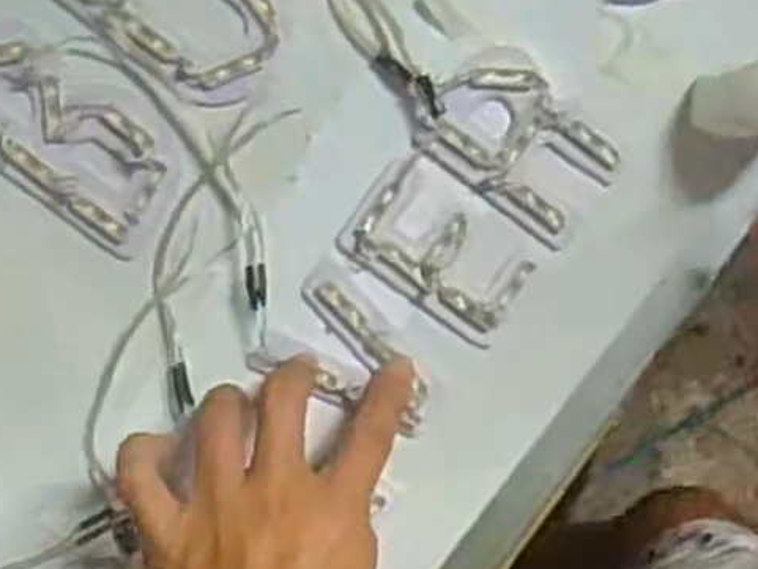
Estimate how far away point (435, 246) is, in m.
0.514
